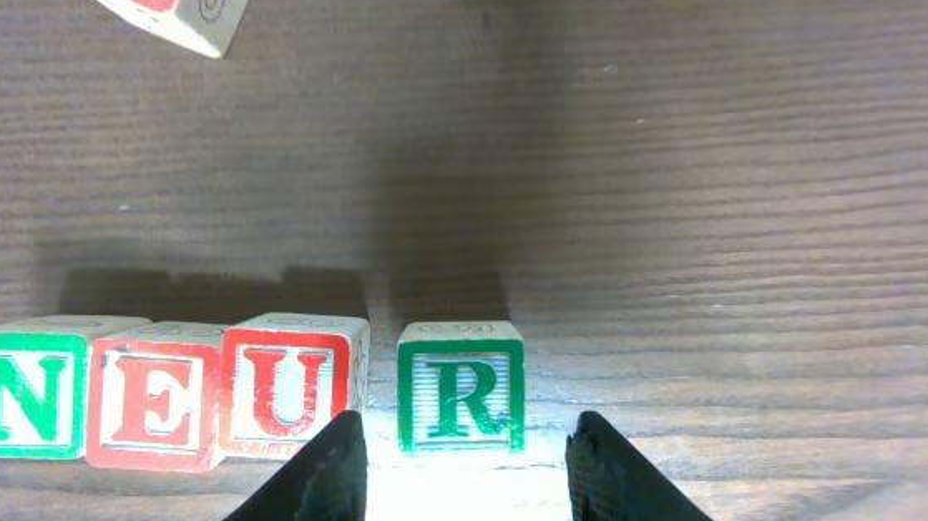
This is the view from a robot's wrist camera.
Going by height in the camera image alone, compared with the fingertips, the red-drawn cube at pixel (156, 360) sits higher.
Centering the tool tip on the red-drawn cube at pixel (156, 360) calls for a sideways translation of 6.9cm to the left.
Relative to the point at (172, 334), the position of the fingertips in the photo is lower.
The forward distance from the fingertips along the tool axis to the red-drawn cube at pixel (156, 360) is 2.9cm.
